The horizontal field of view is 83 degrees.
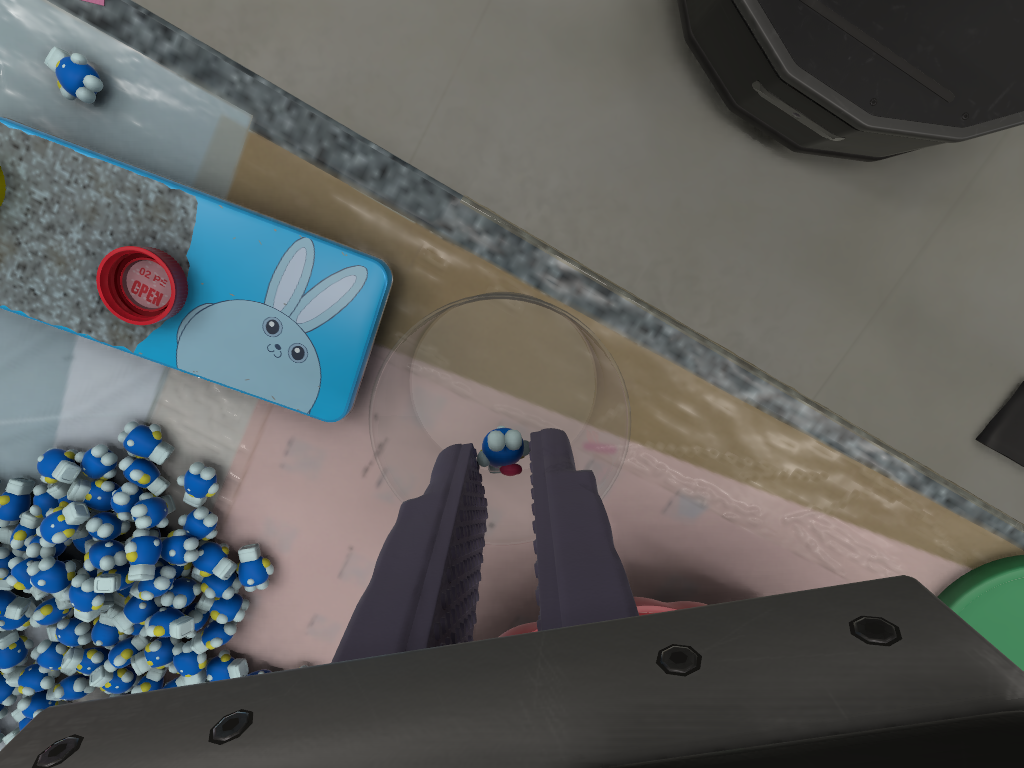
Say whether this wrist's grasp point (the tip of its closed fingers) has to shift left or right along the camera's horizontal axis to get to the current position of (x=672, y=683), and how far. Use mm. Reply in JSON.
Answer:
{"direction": "right", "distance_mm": 18}

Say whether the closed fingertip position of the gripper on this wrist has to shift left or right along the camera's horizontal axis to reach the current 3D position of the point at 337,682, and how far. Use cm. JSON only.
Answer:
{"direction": "left", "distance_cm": 2.0}

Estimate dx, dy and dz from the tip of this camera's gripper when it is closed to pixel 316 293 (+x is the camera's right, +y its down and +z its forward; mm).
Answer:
(-74, -62, 39)

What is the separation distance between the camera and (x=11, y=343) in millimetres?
247

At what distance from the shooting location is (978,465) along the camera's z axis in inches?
41.59

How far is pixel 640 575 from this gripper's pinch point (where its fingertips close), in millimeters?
125

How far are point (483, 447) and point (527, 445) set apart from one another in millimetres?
13

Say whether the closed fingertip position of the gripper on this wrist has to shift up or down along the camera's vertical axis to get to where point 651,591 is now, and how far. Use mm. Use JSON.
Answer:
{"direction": "down", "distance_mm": 70}

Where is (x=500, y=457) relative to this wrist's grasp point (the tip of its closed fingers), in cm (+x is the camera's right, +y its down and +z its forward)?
(-0.2, -0.6, -1.0)

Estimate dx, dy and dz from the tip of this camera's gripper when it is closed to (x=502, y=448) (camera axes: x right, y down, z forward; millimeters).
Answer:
(-2, -9, -11)

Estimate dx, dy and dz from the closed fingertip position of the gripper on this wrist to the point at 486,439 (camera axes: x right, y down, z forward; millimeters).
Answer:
(-7, -11, -8)

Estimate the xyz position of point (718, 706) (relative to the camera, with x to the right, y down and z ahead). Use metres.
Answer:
(0.020, 0.031, 0.056)

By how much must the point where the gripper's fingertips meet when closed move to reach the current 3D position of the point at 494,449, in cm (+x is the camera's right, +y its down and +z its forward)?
(-0.4, -0.8, -1.2)

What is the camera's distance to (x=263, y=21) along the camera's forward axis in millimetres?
887

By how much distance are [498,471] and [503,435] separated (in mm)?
18

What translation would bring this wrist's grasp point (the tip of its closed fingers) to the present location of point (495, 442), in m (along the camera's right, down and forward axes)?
(-0.004, -0.011, -0.012)

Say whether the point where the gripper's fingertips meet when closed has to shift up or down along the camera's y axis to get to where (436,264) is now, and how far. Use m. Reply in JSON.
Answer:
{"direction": "up", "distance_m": 0.077}

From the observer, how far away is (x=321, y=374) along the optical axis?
230 mm

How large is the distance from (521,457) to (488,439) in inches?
0.58

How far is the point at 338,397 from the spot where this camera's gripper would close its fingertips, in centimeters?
8.7
